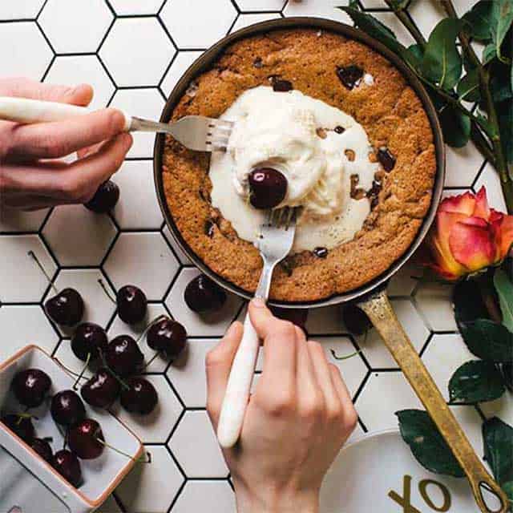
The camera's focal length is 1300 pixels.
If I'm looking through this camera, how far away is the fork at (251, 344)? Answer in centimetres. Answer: 85.2 cm
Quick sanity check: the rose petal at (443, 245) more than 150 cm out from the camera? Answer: no
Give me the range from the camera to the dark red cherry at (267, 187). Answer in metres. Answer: 0.885 m
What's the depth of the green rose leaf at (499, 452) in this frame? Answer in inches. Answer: 37.2 in
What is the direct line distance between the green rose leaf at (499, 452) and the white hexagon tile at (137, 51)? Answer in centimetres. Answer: 39.9 cm
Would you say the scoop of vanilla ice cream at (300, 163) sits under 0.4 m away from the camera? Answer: no
